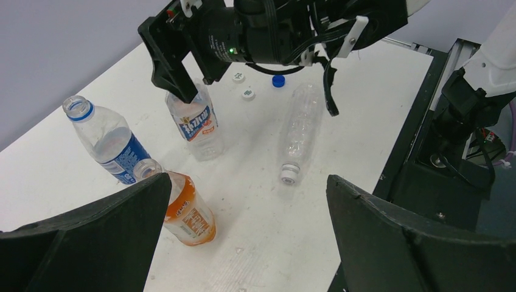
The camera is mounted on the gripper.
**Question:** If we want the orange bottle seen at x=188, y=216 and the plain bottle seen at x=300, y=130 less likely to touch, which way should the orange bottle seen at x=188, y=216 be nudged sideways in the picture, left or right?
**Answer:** left

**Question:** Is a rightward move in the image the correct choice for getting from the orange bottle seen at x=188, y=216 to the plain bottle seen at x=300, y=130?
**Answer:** yes

